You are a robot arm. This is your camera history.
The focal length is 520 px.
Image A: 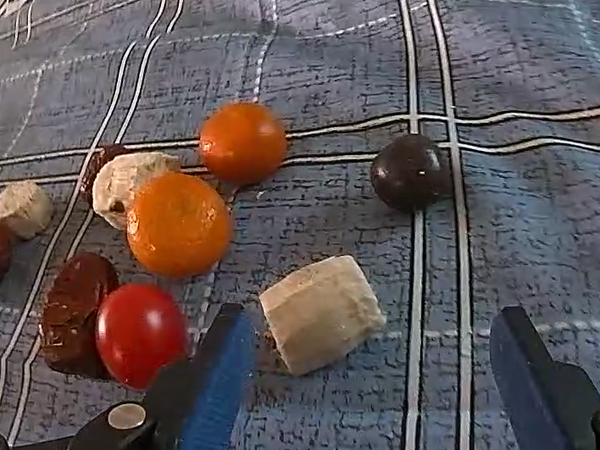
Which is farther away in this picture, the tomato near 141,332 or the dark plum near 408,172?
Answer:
the dark plum
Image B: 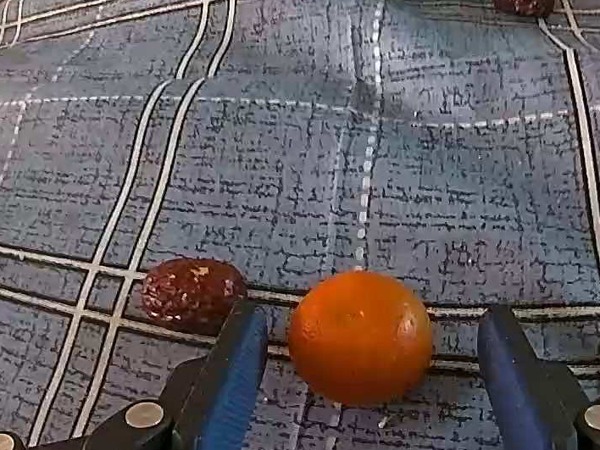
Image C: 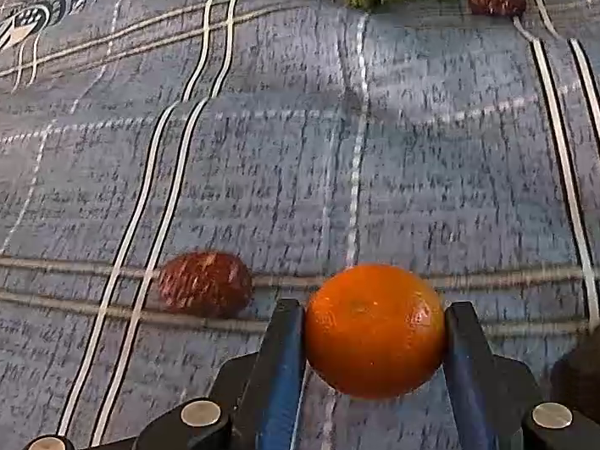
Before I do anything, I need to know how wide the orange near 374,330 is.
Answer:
3.0 cm
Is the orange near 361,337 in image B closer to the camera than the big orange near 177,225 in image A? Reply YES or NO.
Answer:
YES
